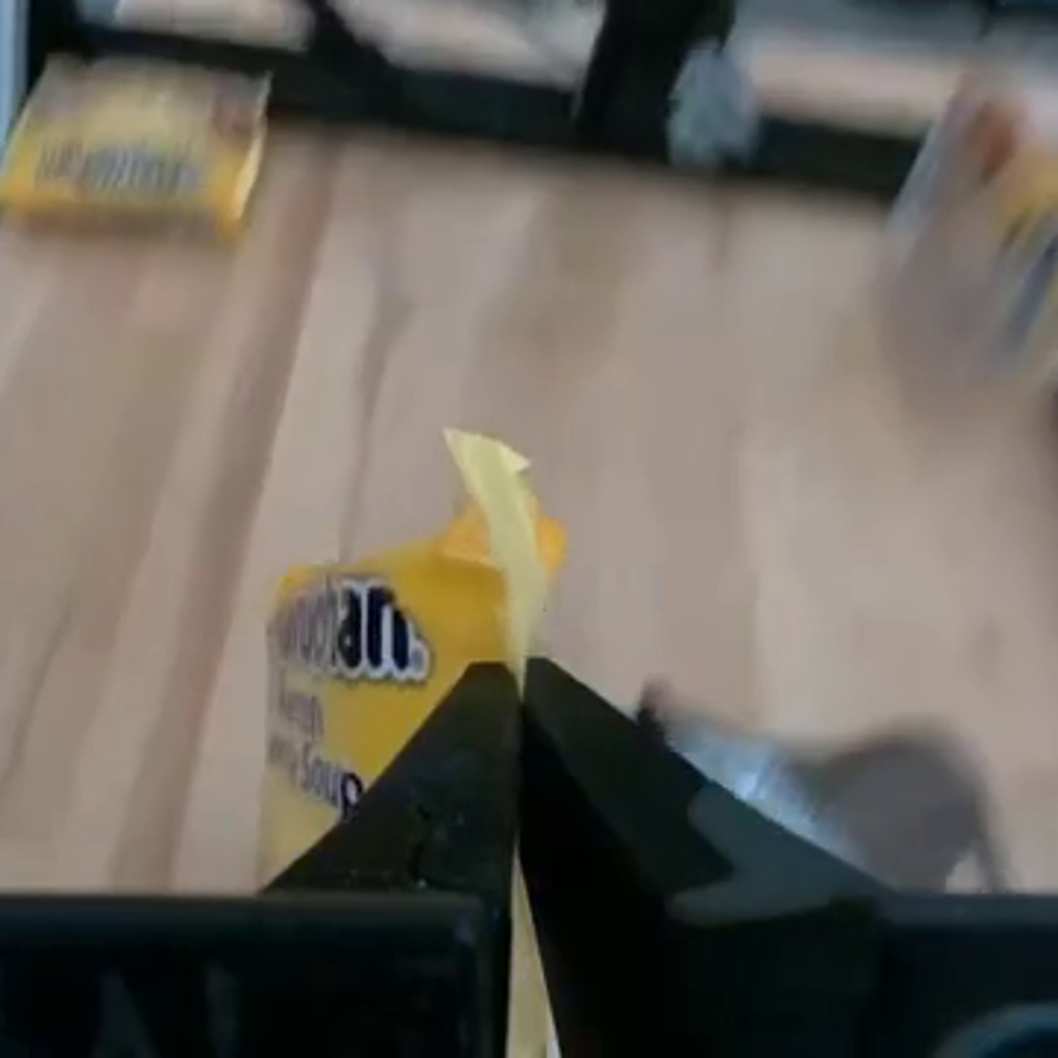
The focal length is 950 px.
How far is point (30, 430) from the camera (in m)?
0.46
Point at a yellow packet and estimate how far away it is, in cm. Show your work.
Position in the image: (133, 145)
Edge pixels: (12, 132), (258, 154)
Size in pixels = sqrt((258 - 12)**2 + (154 - 132)**2) = 247 px
Physical size ~ 13.8 cm
Distance from the camera = focal length * physical size / size in pixels = 950 * 13.8 / 247 = 53.1 cm
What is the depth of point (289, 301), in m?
0.52
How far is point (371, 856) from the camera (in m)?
0.06
